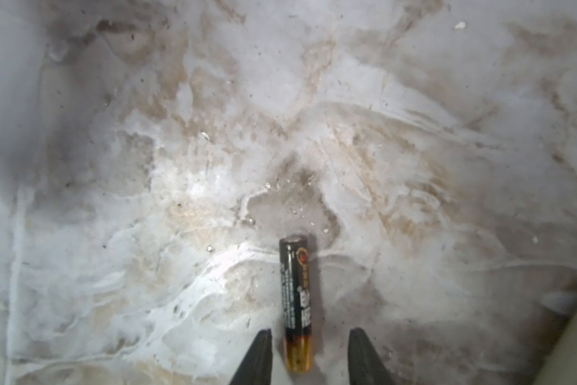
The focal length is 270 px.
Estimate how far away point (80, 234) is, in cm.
10.8
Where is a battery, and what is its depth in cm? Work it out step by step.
Pixel: (293, 252)
Opposite edges: (293, 235), (299, 372)
Apparent span = √((299 − 293)² + (372 − 235)²) = 137 px
Actual span ≈ 4.8 cm
Distance = focal length × actual span ÷ apparent span = 270 × 4.8 ÷ 137 = 9.5 cm
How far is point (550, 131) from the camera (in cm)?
9.7
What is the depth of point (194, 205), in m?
0.10
